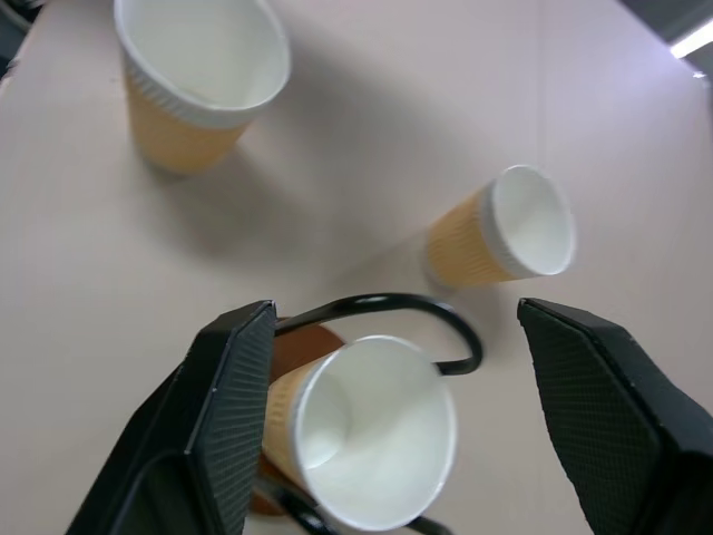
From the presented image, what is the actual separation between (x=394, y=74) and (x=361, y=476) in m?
0.310

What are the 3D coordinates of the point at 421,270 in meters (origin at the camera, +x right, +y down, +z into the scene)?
(0.053, 0.002, 0.331)

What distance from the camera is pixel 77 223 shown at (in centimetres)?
22.5

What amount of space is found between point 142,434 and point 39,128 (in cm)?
23.4

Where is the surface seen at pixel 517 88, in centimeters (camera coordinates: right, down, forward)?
(17.5, -18.8, 45.8)

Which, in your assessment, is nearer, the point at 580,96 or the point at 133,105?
the point at 133,105

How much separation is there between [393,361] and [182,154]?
0.499 ft

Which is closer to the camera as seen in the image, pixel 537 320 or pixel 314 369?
pixel 537 320

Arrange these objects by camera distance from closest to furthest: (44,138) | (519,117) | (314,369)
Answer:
(314,369) → (44,138) → (519,117)

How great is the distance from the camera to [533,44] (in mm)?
497

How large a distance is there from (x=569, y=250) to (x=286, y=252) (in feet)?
0.606

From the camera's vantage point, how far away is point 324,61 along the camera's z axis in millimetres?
333

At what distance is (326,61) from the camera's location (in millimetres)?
334

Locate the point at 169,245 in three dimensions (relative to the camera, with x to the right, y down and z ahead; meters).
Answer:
(-0.101, -0.012, 0.245)

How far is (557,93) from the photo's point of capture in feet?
1.623

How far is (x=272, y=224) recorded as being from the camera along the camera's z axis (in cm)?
27.9

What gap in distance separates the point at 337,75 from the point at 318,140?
0.209 feet

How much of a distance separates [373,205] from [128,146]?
16.4 centimetres

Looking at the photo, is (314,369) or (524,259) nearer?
(314,369)

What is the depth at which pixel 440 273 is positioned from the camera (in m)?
0.324

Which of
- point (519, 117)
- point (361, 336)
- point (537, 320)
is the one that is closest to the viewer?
point (537, 320)

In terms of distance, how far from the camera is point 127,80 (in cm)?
19.5

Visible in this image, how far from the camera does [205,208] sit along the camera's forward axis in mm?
260
